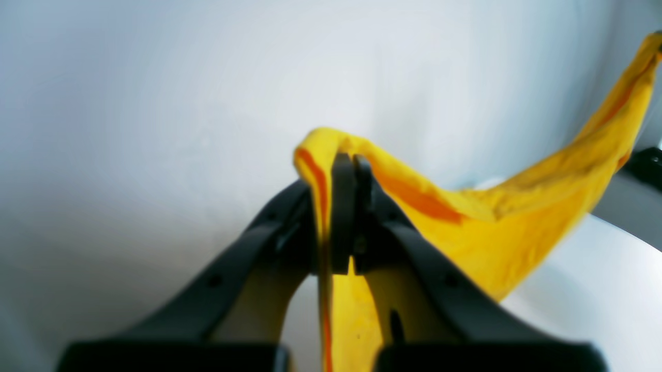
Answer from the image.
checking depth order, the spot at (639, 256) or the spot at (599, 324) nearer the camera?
the spot at (599, 324)
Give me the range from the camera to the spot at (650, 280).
approximately 607 mm
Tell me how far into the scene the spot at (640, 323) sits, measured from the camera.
approximately 538 mm
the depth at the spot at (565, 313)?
approximately 569 mm
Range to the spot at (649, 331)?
approximately 525 mm
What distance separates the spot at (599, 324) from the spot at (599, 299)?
approximately 63 mm
